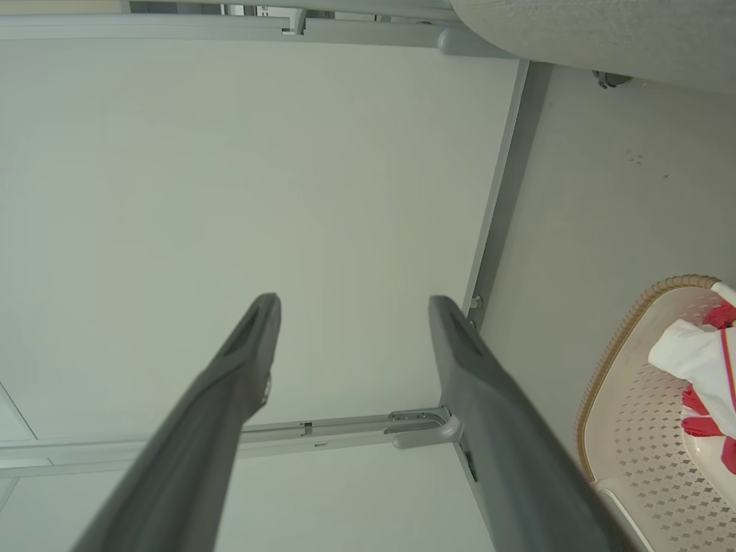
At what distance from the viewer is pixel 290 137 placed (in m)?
0.688

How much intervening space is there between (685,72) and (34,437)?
144.1cm

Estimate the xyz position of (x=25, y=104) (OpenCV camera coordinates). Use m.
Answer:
(-0.581, -0.292, 0.579)

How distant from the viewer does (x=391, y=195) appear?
78.3 cm

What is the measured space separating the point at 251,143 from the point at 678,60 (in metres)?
0.627

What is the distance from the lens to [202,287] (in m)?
0.813

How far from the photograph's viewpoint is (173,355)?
895 millimetres

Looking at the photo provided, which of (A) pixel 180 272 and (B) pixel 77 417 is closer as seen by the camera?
(A) pixel 180 272

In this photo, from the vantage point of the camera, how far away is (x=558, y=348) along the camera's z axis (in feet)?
2.456

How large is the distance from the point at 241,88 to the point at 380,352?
691 millimetres

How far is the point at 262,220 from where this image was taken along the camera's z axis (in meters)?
0.760

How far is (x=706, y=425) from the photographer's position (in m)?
0.434

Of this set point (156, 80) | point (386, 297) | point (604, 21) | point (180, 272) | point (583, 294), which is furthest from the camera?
point (386, 297)

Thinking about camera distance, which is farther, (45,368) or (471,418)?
(45,368)

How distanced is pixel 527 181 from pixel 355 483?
0.806 m

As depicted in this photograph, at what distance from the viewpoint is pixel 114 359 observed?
2.852 feet

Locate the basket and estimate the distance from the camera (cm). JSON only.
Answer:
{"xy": [617, 428], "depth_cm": 47.5}

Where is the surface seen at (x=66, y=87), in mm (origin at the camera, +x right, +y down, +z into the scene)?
(-505, -318, 579)
